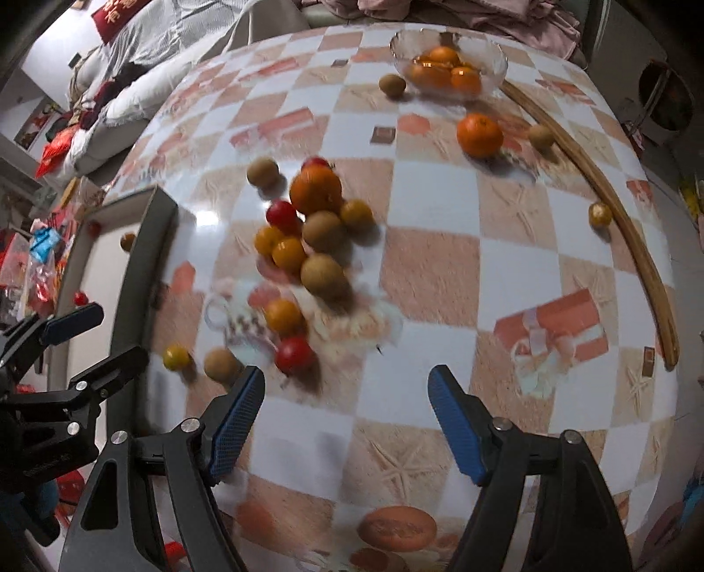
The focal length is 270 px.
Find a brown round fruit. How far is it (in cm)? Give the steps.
Position in the image: (324, 231)
Edges: (308, 216), (338, 246)
Apparent span = √((338 − 308)² + (246 − 216)²) = 42 px
Real span ≈ 2.7 cm
Distance from the camera = focal length × real span / apparent span = 270 × 2.7 / 42 = 17.4 cm
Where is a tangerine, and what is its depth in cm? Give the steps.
Position in the image: (289, 255)
Edges: (282, 269), (297, 238)
Apparent span = √((297 − 282)² + (269 − 238)²) = 34 px
Real span ≈ 2.2 cm
Distance from the camera = focal length × real span / apparent span = 270 × 2.2 / 34 = 17.5 cm
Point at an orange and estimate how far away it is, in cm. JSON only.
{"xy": [480, 136], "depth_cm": 15.7}
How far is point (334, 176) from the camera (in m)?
0.17
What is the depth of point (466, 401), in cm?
8.5
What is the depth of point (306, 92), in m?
0.24
